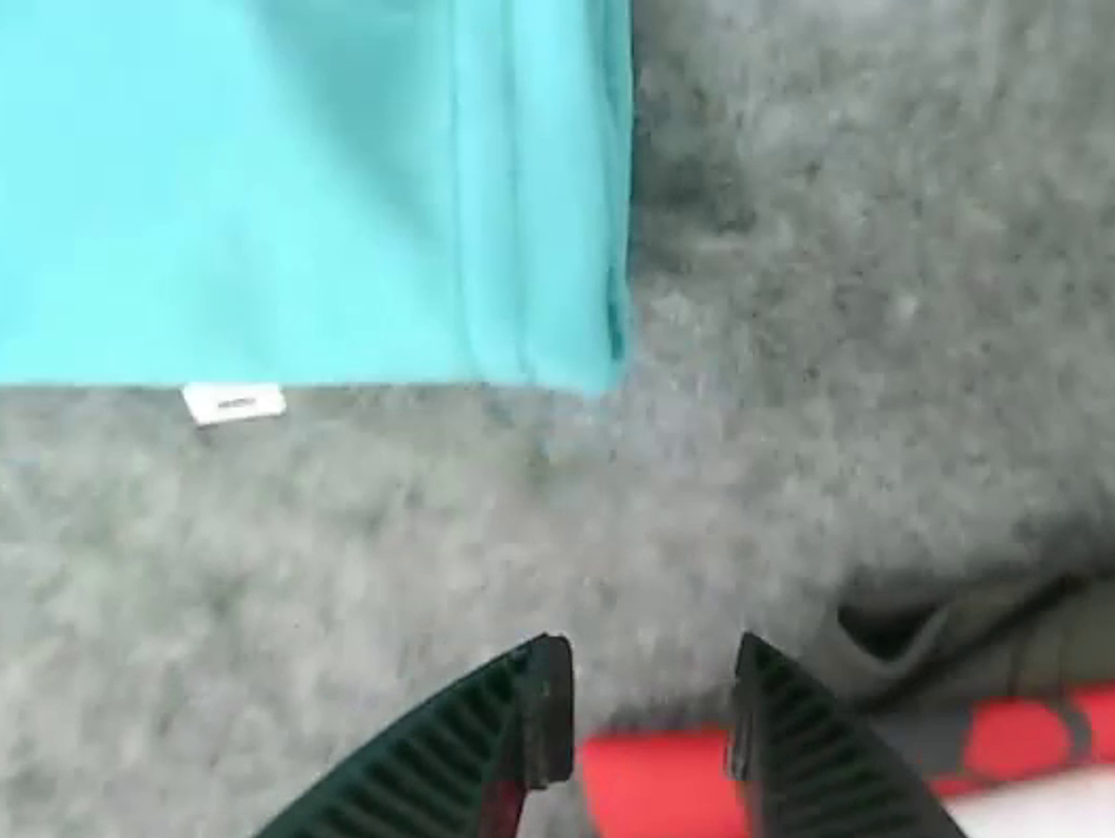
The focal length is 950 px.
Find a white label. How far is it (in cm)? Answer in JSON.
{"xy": [215, 404], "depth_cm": 14.5}
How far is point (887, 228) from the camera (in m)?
0.14
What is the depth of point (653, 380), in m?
0.15
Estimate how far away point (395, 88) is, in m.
0.11
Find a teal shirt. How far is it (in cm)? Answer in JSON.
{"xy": [299, 191], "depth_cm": 11.1}
